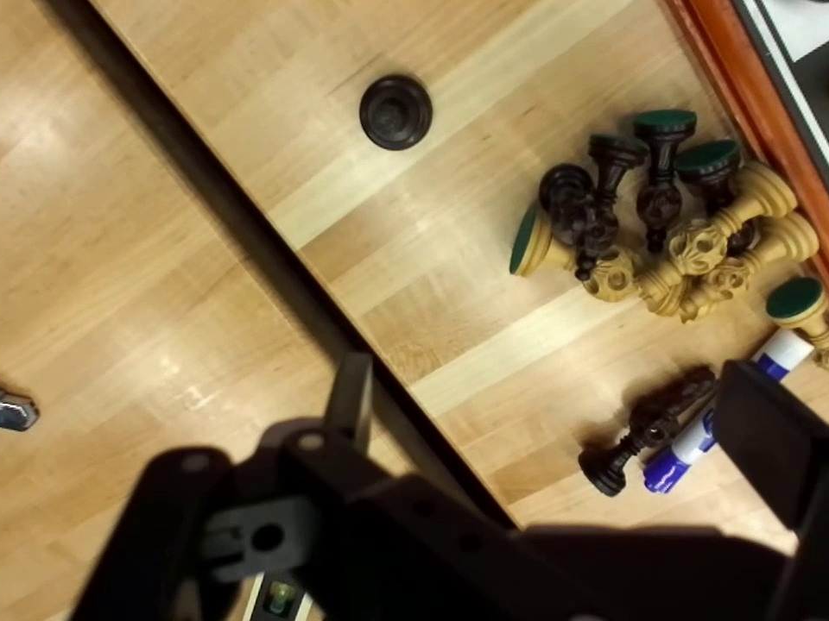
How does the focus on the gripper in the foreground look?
Blurry and out of focus
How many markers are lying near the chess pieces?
There is one marker.
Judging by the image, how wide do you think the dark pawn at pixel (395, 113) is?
approx. 4 centimeters
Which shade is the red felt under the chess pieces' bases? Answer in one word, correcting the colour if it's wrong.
Green
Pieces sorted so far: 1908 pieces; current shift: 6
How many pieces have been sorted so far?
1908 pieces
